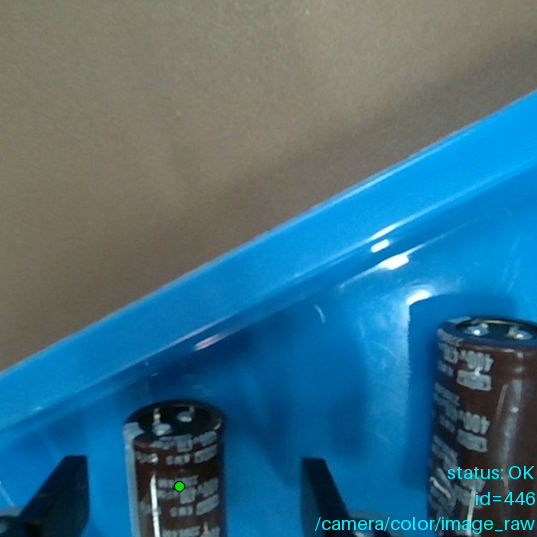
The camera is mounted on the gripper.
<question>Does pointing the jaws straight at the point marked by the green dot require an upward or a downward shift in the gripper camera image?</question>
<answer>up</answer>
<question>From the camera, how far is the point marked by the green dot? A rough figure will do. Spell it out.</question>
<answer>thirteen centimetres</answer>
